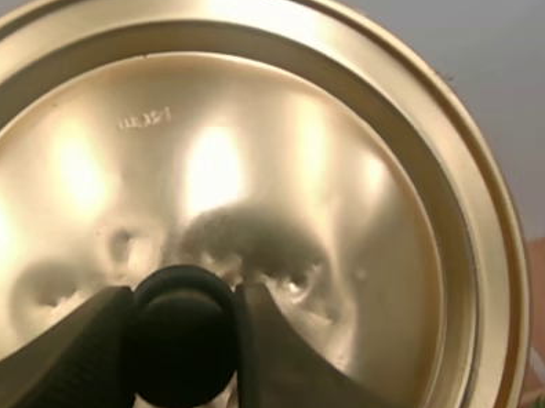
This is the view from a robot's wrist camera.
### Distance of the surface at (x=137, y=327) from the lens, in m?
0.111 m

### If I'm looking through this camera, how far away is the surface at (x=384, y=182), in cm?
15.6 cm

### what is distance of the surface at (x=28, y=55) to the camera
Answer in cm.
14.1 cm

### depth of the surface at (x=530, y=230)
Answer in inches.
23.0 in

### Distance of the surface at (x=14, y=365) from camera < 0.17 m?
Yes

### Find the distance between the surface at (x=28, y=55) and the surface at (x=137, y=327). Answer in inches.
3.2 in

